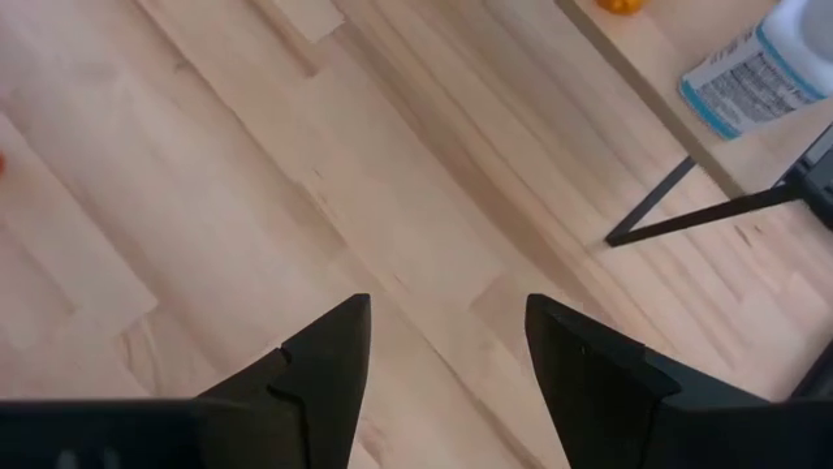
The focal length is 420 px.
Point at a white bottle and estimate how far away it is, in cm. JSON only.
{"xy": [768, 76], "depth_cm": 20.9}
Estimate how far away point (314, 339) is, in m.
0.077
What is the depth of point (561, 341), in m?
0.086
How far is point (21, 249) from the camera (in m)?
0.317
